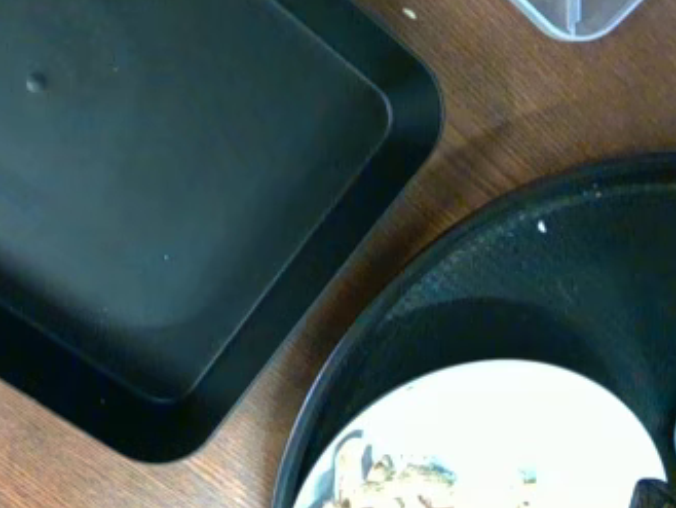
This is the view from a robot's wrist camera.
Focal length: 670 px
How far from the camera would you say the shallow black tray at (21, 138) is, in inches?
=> The camera is 10.4 in from the shallow black tray at (21, 138).
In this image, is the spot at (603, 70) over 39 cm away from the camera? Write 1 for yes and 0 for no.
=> 0
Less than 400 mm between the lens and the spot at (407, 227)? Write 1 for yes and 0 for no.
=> 1
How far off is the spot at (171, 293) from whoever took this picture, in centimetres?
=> 28.5 cm.
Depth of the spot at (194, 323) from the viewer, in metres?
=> That's 0.289 m.
